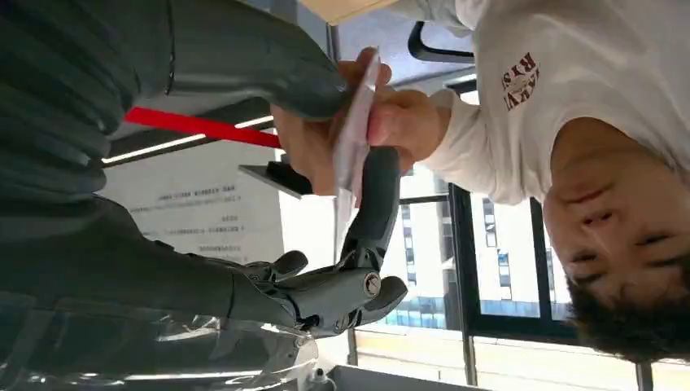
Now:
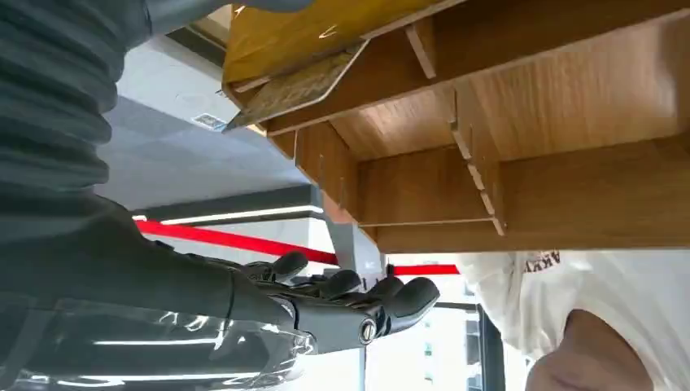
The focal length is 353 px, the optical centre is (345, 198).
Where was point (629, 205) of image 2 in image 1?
out of view
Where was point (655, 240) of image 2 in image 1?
out of view
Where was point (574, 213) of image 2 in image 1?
out of view
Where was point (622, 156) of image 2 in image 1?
out of view
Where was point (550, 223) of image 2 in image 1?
out of view
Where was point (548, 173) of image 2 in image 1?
out of view
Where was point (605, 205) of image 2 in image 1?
out of view
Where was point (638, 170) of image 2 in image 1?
out of view
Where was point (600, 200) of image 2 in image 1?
out of view
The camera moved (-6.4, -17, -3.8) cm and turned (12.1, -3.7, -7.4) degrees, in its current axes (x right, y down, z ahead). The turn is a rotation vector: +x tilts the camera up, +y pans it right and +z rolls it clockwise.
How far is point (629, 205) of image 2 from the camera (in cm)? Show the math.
Same point in image 1: out of view, so can't triangulate
Depth ≈ 19.5 cm
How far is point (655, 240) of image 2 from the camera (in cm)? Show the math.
Same point in image 1: out of view, so can't triangulate
Depth ≈ 18.5 cm
